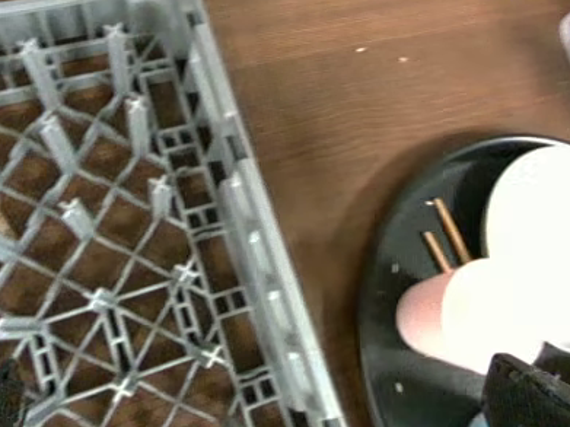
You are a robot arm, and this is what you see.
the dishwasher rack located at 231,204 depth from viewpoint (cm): 33.0
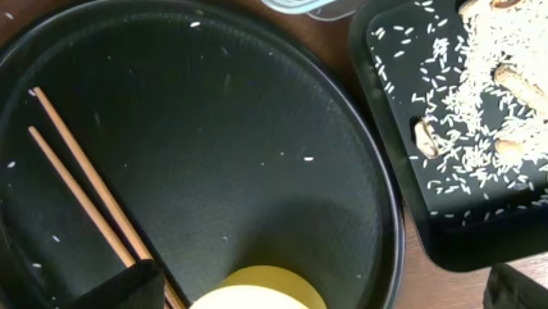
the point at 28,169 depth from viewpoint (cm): 37.2
